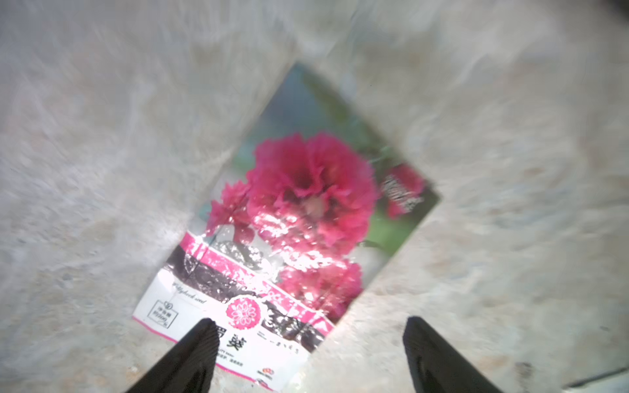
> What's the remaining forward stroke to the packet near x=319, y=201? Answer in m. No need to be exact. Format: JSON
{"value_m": 0.05}
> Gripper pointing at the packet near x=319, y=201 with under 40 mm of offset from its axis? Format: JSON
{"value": true}
